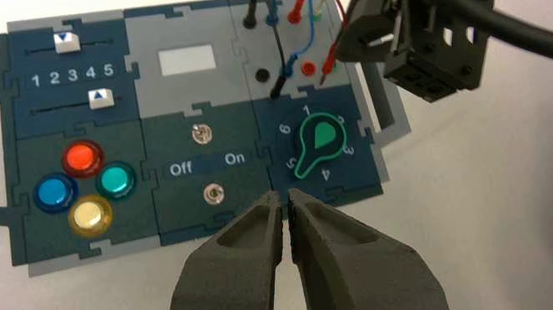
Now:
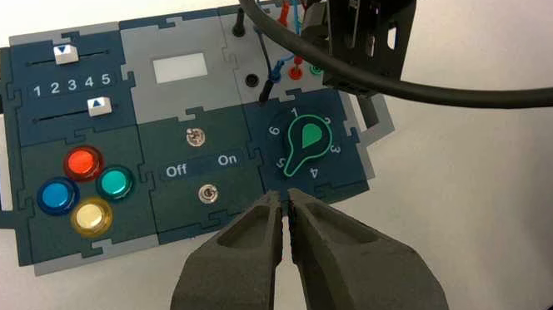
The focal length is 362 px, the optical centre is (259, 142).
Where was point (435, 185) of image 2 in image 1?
[448, 190]
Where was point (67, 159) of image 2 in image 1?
[65, 153]
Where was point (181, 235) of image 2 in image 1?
[184, 236]
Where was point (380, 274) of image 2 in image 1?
on the gripper
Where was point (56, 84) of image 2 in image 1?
[55, 74]
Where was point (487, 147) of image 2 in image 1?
[503, 151]
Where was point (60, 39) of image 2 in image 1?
[61, 26]
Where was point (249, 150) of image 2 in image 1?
[258, 148]
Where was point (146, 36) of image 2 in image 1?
[151, 26]
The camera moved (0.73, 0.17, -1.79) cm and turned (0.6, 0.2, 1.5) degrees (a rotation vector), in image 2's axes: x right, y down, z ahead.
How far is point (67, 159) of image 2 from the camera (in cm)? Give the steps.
Same point in image 1: (65, 153)
Lens distortion: small
Without the rotation = (65, 153) rotated by (-0.6, -0.2, -1.5) degrees = (64, 162)
Parallax in x = 64 - 67 = -3 px, too small to triangulate
Estimated depth ≈ 30.7 cm
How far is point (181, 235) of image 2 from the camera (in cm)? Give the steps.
Same point in image 1: (184, 236)
Lens distortion: small
Without the rotation = (184, 236) rotated by (-0.6, -0.2, -1.5) degrees = (185, 242)
Parallax in y = 242 - 235 = 7 px, too small to triangulate
Estimated depth ≈ 31.2 cm
